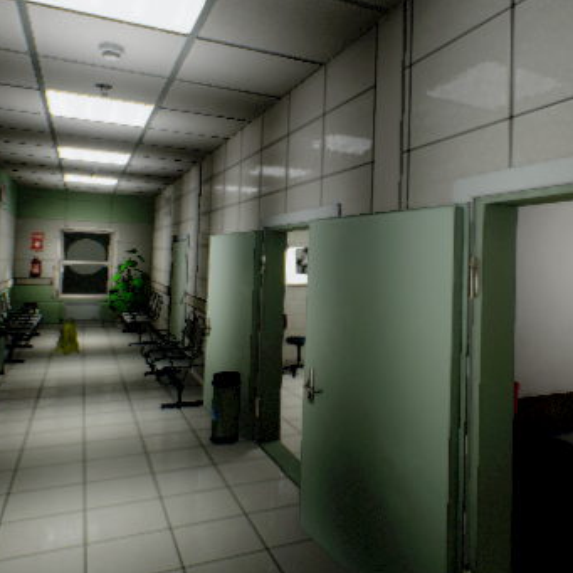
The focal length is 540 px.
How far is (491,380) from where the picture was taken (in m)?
2.35

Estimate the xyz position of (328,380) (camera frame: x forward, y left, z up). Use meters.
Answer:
(3.39, -0.28, -0.57)

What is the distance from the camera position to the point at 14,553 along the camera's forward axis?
11.8ft

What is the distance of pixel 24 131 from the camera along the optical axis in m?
7.13

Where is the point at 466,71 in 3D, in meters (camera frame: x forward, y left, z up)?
(2.41, -0.87, 1.04)

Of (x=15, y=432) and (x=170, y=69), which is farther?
(x=15, y=432)

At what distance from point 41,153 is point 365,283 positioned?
7292 millimetres

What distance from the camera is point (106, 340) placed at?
11998 mm

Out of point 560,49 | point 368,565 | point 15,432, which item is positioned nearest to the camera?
point 560,49

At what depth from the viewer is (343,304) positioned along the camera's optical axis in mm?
3227

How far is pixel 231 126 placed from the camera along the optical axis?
20.3 ft

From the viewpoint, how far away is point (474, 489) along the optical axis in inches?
93.5

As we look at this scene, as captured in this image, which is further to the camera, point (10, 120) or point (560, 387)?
point (10, 120)

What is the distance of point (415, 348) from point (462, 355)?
0.27 meters

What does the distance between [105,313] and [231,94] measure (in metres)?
10.3

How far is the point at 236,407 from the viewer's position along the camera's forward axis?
5480 mm

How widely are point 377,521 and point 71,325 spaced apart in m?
8.61

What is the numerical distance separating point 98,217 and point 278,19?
1160 centimetres

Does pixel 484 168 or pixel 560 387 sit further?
pixel 560 387

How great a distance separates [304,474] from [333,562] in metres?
0.54

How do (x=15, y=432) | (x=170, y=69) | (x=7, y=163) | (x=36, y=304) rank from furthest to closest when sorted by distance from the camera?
1. (x=36, y=304)
2. (x=7, y=163)
3. (x=15, y=432)
4. (x=170, y=69)

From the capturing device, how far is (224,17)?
10.9 feet

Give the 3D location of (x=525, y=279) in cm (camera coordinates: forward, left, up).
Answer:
(336, -158, 5)
